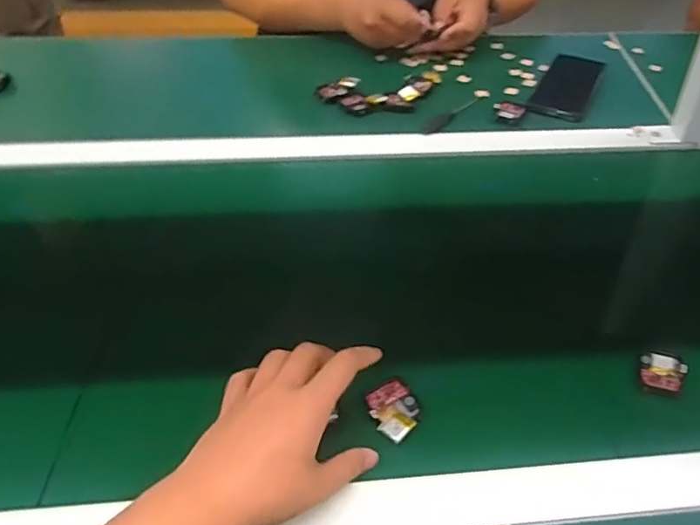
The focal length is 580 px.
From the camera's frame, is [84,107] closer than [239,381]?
No

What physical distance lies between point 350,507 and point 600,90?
2.200 feet

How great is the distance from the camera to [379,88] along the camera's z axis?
2.634 ft

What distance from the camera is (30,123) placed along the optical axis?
887 millimetres

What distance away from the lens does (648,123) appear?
28.43 inches

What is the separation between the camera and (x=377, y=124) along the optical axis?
0.760 metres

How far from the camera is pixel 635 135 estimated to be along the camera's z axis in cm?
69.5

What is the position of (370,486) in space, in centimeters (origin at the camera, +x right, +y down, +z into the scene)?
(1.8, 15.8, 41.0)

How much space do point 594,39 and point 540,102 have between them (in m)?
0.246

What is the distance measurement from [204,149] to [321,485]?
47.3cm

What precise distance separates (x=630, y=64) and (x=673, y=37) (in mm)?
110

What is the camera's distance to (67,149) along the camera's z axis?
74.6cm

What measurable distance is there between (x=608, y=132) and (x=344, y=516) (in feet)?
1.847

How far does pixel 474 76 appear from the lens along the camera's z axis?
32.93 inches

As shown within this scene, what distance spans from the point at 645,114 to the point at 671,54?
0.214 metres

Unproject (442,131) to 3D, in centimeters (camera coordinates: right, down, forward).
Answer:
(12.1, -16.3, 72.3)

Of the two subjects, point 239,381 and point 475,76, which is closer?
point 239,381

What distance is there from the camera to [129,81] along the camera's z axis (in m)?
0.928

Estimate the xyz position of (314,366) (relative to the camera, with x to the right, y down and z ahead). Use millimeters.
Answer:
(-22, 75, 424)

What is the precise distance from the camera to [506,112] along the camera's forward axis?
2.418 ft
